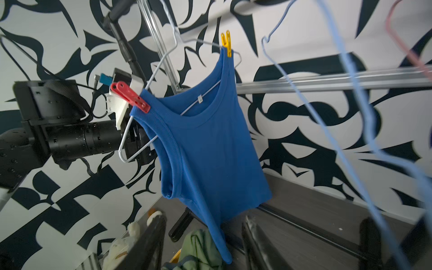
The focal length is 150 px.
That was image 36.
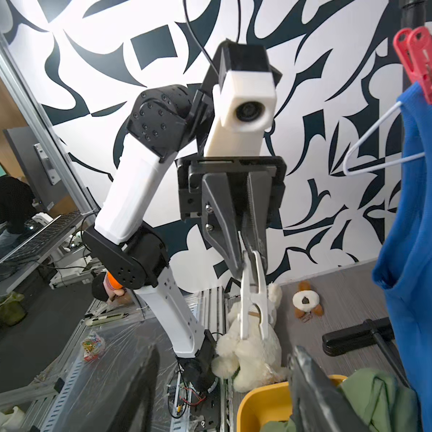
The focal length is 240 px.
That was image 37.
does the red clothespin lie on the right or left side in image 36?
left
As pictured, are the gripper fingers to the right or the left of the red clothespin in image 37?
left
